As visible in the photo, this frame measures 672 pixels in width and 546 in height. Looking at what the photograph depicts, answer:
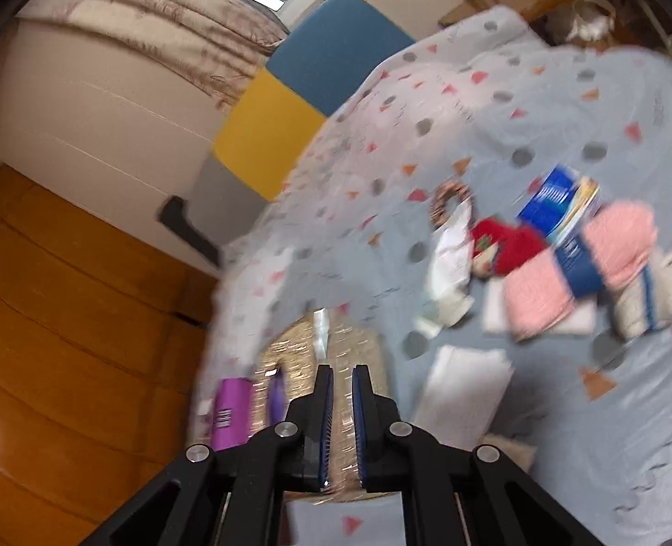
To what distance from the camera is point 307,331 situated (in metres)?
0.245

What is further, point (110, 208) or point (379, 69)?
point (110, 208)

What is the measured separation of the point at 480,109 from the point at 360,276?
0.285 m

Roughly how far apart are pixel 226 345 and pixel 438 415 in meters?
0.653

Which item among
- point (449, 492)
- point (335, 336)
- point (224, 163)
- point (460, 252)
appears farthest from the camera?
point (224, 163)

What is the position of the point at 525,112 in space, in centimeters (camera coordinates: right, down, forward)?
(22.9, -20.4, 25.2)

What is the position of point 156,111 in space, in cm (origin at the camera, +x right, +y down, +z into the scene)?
(-79.5, -74.2, 93.8)

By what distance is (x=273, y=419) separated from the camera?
0.223 meters

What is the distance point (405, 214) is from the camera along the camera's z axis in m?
0.366

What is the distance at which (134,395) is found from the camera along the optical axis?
989 millimetres

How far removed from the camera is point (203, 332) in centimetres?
144.1

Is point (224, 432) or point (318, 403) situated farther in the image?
point (224, 432)

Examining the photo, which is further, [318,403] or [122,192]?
[122,192]

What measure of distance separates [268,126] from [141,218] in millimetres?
1047

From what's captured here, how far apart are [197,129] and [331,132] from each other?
28.52 inches

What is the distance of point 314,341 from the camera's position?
23.5 cm

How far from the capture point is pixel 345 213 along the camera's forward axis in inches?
20.73

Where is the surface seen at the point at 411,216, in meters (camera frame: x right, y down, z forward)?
(0.097, -0.073, 0.354)

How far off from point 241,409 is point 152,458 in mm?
1129

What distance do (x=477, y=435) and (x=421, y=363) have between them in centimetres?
8.9

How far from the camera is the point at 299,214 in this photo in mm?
742

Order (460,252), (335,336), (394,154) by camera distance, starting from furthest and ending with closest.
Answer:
(394,154), (335,336), (460,252)

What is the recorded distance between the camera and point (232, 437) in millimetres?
239
